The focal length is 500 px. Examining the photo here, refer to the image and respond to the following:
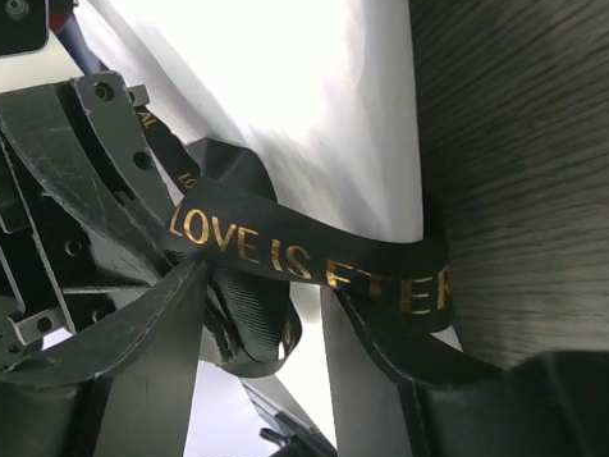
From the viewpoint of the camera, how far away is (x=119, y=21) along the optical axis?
19.4cm

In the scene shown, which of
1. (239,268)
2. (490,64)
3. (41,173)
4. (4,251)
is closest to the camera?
(490,64)

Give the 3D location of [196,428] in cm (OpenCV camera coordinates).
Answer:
(-17.2, 31.7, 79.1)

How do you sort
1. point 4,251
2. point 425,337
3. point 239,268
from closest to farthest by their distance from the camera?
point 425,337, point 239,268, point 4,251

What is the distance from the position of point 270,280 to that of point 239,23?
2.83 inches

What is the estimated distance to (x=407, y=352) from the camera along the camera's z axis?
84 millimetres

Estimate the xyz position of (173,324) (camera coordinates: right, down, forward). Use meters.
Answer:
(-0.026, 0.019, 0.100)

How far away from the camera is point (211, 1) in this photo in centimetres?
13.2

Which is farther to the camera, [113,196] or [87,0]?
[87,0]

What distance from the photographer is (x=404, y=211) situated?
0.115 metres

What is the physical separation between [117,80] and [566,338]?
17.3 cm

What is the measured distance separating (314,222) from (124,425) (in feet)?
0.227

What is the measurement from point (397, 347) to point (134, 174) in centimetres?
12.4

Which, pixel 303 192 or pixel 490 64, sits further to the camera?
pixel 303 192

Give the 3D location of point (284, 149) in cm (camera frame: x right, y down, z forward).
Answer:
(-0.6, -2.2, 14.0)

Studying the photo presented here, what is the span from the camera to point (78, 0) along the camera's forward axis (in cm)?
21.2

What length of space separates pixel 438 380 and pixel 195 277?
0.079 m

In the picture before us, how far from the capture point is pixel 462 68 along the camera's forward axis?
0.122 meters

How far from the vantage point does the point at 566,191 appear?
4.50 inches

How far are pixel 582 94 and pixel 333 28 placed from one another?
50 millimetres

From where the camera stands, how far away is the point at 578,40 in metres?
0.095

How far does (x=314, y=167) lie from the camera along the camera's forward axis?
0.427 ft

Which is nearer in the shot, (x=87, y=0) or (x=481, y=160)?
(x=481, y=160)
